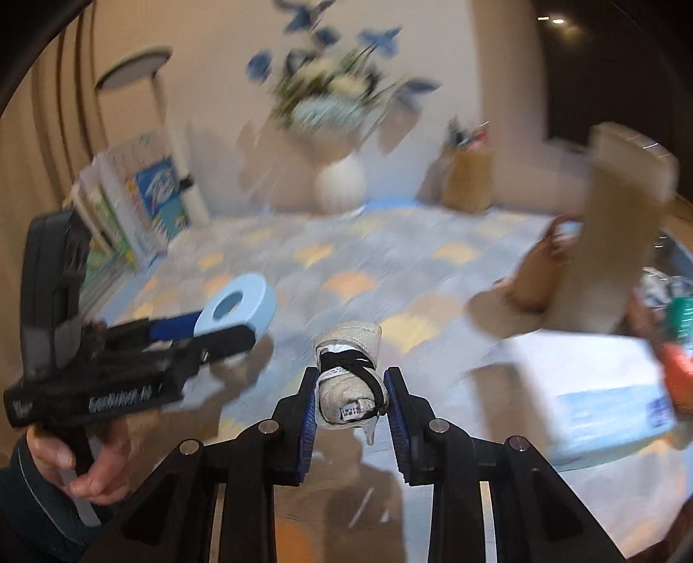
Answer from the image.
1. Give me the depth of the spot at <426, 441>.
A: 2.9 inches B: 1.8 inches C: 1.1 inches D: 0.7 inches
A
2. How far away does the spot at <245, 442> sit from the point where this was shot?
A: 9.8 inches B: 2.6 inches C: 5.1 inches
B
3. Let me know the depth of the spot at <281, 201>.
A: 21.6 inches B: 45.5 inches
A
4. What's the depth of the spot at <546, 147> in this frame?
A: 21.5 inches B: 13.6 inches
B
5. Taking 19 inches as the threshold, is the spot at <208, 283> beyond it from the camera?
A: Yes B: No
B
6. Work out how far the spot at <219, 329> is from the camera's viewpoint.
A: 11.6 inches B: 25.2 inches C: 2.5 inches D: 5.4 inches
D
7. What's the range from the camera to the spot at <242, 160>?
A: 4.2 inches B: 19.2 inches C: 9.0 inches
B
